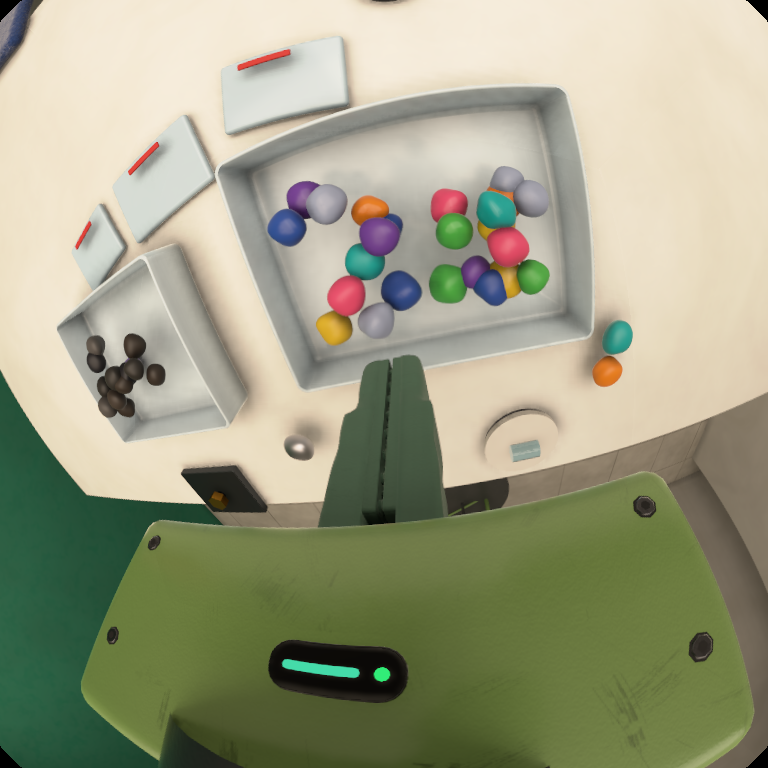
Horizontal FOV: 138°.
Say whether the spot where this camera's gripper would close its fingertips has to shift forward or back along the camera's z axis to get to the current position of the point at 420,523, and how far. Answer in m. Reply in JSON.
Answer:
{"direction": "back", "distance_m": 0.099}

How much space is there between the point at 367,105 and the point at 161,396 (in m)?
0.437

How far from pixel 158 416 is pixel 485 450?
18.77 inches

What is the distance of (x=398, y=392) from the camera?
0.336 feet

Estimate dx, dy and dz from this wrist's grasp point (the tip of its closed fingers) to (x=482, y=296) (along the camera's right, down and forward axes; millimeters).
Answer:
(66, -53, 74)

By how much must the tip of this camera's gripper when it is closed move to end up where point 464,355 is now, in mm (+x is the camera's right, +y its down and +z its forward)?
(64, -13, 124)

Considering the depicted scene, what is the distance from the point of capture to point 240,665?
1.16 inches

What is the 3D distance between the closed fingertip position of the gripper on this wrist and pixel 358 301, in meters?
0.088

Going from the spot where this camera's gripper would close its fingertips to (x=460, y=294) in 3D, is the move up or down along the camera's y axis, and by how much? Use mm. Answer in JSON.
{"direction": "up", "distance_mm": 55}

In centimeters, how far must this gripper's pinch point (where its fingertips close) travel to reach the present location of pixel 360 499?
8.7

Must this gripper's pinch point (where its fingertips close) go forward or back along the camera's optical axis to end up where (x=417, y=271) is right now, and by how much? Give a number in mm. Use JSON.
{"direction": "forward", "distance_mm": 135}

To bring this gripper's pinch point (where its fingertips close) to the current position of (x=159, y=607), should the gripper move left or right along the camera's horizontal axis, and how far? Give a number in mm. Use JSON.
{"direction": "left", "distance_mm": 48}

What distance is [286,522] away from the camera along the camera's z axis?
1.859m

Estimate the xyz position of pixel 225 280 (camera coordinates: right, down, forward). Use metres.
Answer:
(-0.167, -0.109, 0.296)

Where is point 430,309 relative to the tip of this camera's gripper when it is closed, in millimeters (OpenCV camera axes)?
(39, -61, 155)

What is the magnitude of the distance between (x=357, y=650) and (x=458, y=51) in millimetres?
357

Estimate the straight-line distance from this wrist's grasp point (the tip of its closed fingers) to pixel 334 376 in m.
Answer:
0.163

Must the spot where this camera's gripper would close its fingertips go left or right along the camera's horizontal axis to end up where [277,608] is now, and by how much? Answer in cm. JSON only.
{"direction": "left", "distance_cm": 2.2}

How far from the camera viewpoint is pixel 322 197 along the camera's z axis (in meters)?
0.181

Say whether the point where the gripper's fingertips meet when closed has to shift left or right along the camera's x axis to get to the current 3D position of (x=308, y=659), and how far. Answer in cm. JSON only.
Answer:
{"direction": "left", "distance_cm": 1.6}
